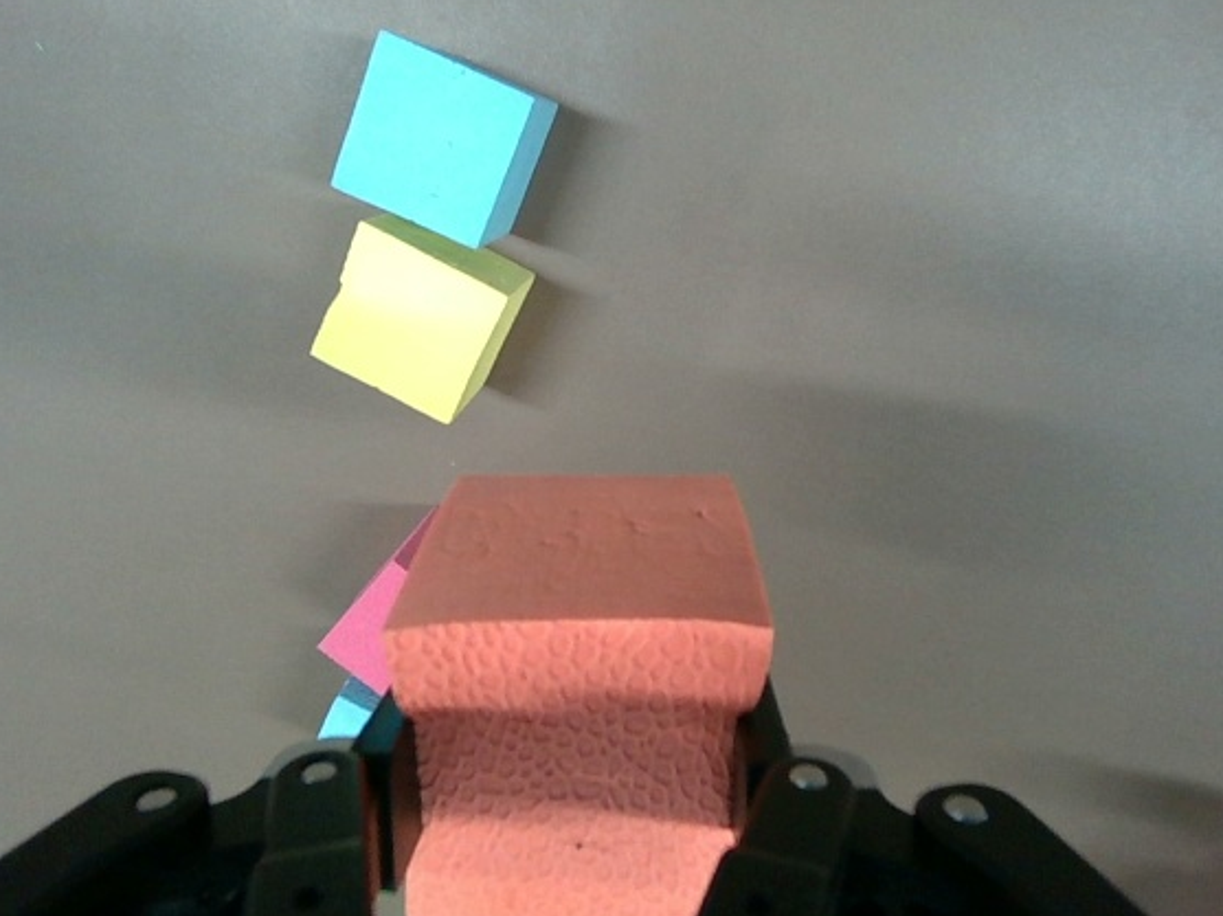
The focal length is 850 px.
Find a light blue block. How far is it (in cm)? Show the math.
Location: (444, 141)
Edge pixels: (410, 218), (471, 67)
Apparent size = √((471 - 410)² + (218 - 67)²) = 163 px
Physical size ≈ 5.8 cm
Distance from the camera = focal length · physical size / apparent size = 850 · 5.8 / 163 = 30.2 cm
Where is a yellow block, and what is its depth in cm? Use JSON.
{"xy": [424, 308], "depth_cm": 32.8}
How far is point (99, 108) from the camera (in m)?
0.369
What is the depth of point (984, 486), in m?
0.399
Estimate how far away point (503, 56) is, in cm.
35.3
